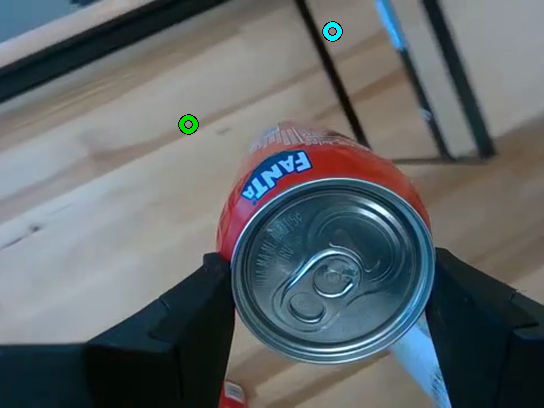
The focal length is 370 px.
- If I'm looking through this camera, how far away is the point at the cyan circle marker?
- about 366 millimeters
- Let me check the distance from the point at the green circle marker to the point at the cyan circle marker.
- about 171 millimeters
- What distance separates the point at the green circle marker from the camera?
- about 360 millimeters
